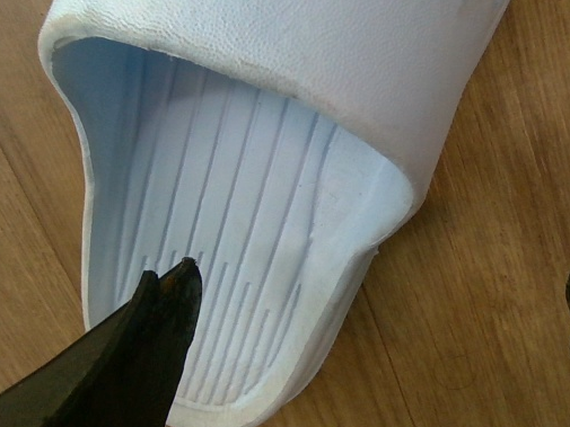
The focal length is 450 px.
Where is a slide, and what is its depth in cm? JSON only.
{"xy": [317, 6], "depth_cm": 7.1}
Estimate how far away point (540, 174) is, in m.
0.129
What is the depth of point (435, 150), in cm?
8.8
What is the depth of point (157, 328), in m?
0.078
